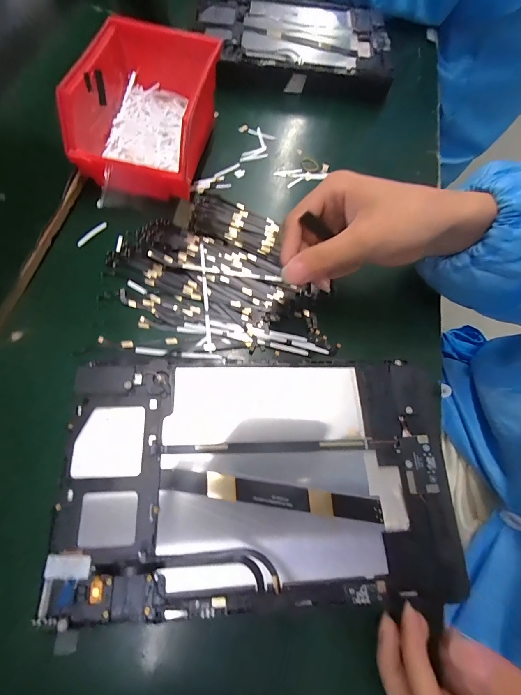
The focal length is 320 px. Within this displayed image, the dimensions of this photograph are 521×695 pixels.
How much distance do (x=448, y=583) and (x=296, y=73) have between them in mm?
503

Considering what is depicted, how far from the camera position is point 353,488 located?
8.08 inches

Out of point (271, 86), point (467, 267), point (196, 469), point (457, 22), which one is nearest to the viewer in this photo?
point (196, 469)

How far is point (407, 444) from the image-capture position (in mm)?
218

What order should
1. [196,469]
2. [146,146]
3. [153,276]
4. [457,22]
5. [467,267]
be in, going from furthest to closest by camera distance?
[457,22], [146,146], [153,276], [467,267], [196,469]

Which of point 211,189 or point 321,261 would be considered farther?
point 211,189

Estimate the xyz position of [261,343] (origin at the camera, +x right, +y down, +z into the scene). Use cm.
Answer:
(0.1, -0.3, 25.9)

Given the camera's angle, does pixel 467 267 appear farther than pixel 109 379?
Yes

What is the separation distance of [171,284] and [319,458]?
184mm

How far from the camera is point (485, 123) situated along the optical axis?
2.113ft

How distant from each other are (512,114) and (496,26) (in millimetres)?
225

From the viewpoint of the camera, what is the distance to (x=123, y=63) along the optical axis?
1.038 feet

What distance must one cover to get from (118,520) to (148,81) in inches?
15.91

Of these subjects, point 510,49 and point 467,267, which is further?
point 510,49

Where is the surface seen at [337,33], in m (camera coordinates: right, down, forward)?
(0.097, -0.400, 0.415)

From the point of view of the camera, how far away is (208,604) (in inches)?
6.71

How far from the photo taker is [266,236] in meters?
0.30

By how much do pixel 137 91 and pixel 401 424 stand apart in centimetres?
40.4

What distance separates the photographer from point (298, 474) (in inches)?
7.96

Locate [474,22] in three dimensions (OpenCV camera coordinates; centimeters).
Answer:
(31.1, -47.3, 48.0)

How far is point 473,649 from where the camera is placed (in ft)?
0.51

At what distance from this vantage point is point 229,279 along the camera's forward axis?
0.28 metres

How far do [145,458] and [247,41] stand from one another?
0.49m
